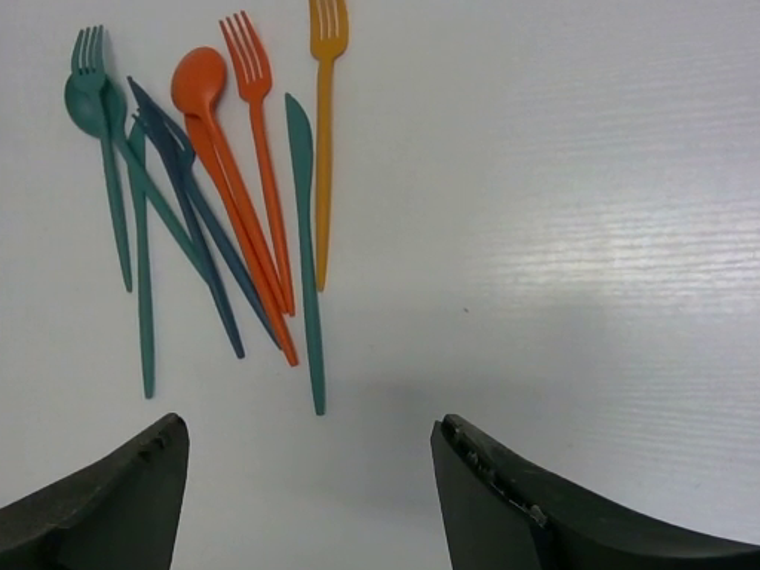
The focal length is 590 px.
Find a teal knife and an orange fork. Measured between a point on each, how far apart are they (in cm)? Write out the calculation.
Teal knife: pixel (299, 125), depth ≈ 33.7 cm
Orange fork: pixel (248, 58), depth ≈ 34.6 cm
Gap across the image ≈ 5.3 cm
Depth gap = 34.6 - 33.7 = 0.9 cm
Distance = sqrt(gap across the image^2 + depth gap^2) = sqrt(5.3^2 + 0.9^2) = 5.4 cm
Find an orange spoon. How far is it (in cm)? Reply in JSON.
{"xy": [199, 77], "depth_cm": 35.2}
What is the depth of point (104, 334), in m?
0.405
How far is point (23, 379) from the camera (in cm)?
44.1
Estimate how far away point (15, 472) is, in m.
0.450
